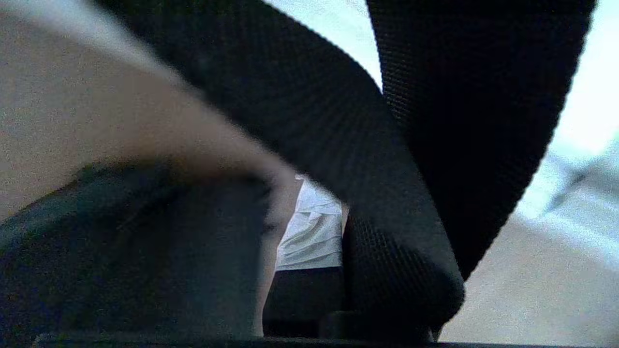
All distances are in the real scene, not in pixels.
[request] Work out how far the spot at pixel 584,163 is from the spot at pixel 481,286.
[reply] 30.6 centimetres
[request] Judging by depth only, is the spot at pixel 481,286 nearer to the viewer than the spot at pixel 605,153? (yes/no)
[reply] no
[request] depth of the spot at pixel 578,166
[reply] 46.1 centimetres
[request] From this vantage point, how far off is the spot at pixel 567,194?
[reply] 45.8 centimetres
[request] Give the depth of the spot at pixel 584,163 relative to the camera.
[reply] 46.2 centimetres
